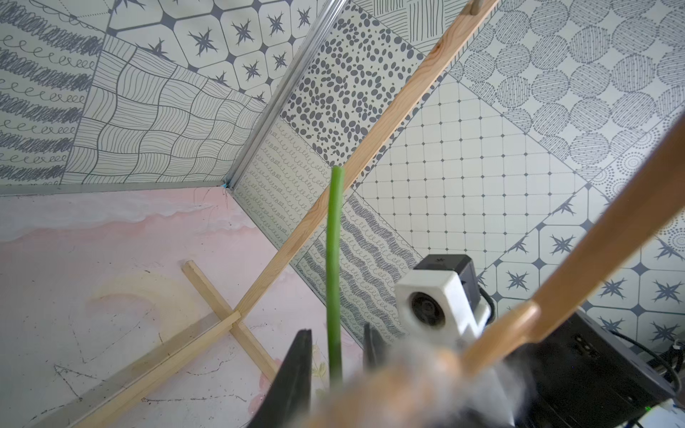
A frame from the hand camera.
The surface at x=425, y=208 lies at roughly 0.602 m from the camera.
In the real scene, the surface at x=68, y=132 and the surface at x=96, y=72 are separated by 0.110 m, point to point.
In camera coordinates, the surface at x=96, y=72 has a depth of 0.371 m.
